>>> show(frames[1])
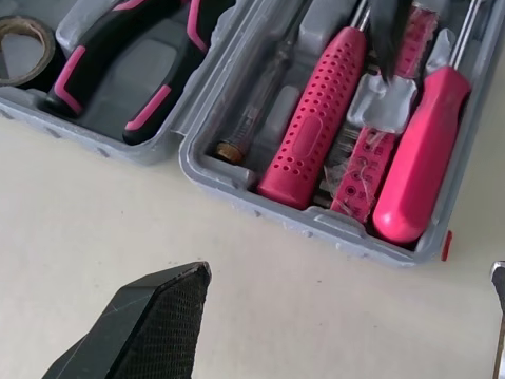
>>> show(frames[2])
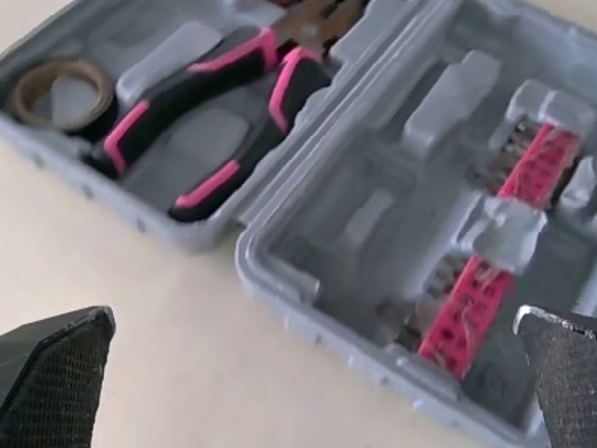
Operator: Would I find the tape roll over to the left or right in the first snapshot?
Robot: Left.
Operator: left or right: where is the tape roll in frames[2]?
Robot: Left.
